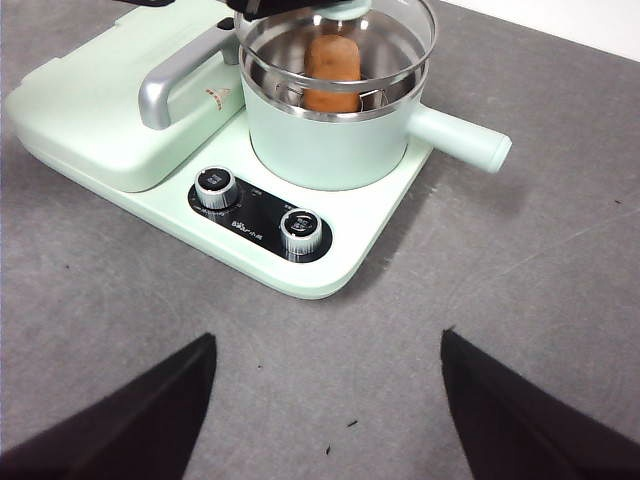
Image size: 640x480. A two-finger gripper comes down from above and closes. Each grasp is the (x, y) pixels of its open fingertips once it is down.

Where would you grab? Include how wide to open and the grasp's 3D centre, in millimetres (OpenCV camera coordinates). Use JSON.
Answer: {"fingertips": [[268, 233], [333, 234]], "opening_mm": 54, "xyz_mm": [-22, -3, 366]}

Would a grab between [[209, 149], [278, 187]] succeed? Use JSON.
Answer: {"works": false, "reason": "misses"}

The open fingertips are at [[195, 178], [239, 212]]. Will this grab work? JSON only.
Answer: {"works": true}

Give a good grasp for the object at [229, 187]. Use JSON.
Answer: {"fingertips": [[182, 174], [257, 212]]}

